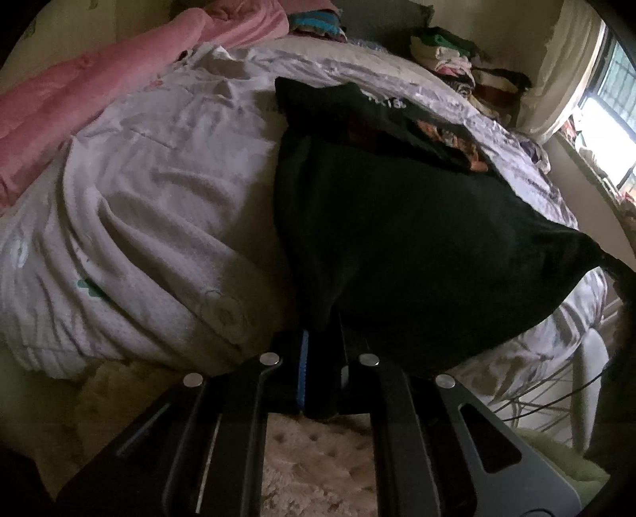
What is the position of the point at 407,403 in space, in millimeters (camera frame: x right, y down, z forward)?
(24, 41, 54)

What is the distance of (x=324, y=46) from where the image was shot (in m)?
0.93

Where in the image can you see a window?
[612, 115]

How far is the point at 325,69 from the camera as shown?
52.4 cm

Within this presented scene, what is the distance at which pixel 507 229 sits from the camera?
0.24 metres

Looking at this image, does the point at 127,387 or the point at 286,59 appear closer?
the point at 127,387

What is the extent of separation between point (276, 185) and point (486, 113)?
201.6cm

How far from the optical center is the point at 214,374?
0.12 meters

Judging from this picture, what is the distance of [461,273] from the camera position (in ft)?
0.58

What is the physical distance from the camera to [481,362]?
0.17 m

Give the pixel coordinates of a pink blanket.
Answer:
[92, 92]

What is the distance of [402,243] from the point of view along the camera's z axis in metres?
0.18

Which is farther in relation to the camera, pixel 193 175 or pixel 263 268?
pixel 193 175

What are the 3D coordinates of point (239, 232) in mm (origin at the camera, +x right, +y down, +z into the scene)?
(-56, -15, 168)

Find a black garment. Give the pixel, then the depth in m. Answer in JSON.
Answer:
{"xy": [417, 223], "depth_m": 0.193}

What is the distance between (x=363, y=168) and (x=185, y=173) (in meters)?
0.17

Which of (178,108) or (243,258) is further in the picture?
(178,108)

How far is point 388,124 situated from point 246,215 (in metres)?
0.24

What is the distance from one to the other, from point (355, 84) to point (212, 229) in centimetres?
39.9

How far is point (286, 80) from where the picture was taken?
1.002ft
